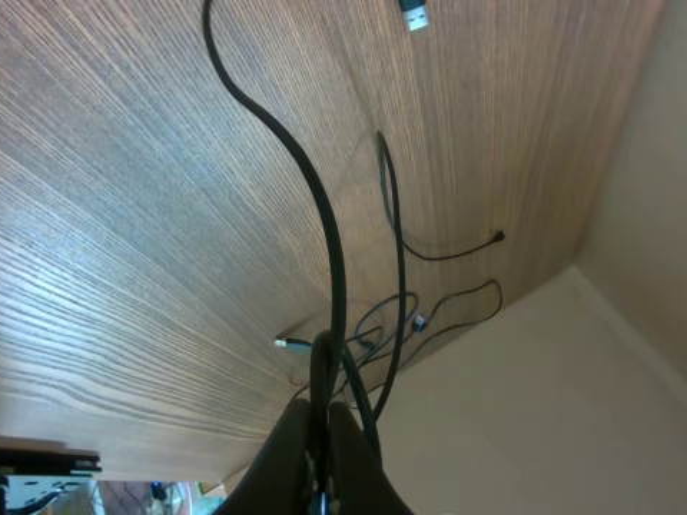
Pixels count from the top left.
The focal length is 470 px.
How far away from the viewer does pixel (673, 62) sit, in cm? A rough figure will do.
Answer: 44 cm
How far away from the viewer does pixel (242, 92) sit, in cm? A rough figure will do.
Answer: 27 cm
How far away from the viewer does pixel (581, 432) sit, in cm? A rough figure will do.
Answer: 77 cm
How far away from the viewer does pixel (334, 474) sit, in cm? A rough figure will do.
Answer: 6 cm
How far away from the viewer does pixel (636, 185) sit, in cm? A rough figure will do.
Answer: 59 cm
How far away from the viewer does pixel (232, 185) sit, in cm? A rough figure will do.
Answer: 32 cm
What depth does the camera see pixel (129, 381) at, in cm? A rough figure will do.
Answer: 45 cm
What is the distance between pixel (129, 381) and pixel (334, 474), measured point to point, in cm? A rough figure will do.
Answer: 45 cm
